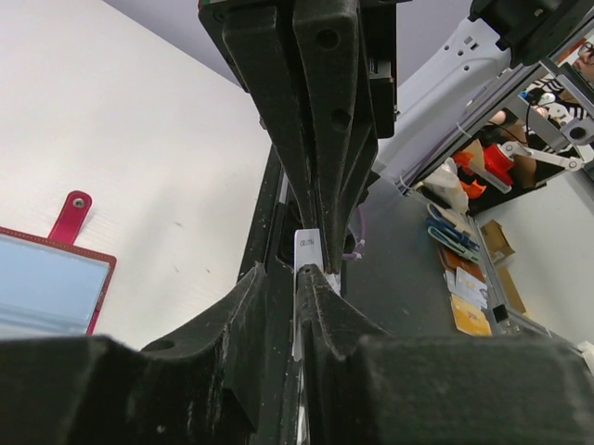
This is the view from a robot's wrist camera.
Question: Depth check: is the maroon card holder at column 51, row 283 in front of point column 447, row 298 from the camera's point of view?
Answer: Yes

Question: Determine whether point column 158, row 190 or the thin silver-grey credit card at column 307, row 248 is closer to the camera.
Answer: It's the thin silver-grey credit card at column 307, row 248.

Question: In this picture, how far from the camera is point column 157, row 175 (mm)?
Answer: Somewhere near 453 mm.

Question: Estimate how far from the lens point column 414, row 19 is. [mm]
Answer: I'd estimate 635 mm.

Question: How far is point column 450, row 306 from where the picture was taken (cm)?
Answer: Maybe 66.1 cm.

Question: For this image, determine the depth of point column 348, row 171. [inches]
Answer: The camera is 7.1 in from point column 348, row 171.

